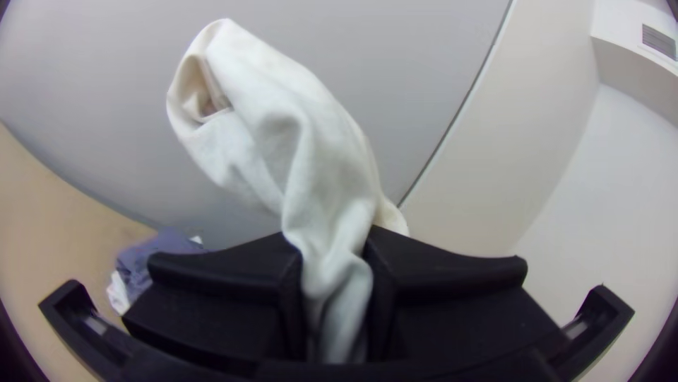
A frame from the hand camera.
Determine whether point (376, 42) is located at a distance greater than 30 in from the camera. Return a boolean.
false

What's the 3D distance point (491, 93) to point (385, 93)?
12.2 in

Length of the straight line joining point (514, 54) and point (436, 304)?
28.1 in

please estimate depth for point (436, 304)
1.5 in

